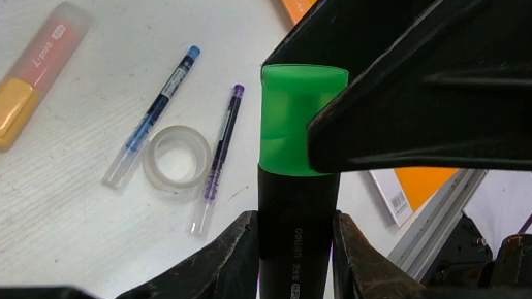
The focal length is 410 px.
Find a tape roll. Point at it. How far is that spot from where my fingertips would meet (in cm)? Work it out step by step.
Where the fingertips would meet: pixel (296, 222), depth ≈ 14.9 cm
Tape roll: pixel (182, 136), depth ≈ 32.3 cm
Ahead = object depth − fingertip depth = 32.3 − 14.9 = 17.4 cm
Right of the fingertips ≈ -9.8 cm
Down from the fingertips ≈ -4.9 cm
Total distance = √(ahead² + right² + down²) = √(17.4² + (-9.8)² + (-4.9)²) = 20.6 cm
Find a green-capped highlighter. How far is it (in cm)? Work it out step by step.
Location: (296, 196)
Opposite edges: (258, 198), (336, 201)
Span in pixels = √((336 − 258)² + (201 − 198)²) = 78 px
True span ≈ 2.6 cm
Depth = focal length × true span ÷ span in pixels = 410 × 2.6 ÷ 78 = 13.7 cm
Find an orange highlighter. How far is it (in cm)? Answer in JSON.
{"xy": [17, 96], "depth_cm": 26.1}
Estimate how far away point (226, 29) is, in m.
0.383
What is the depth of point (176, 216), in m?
0.320
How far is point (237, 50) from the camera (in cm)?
38.5
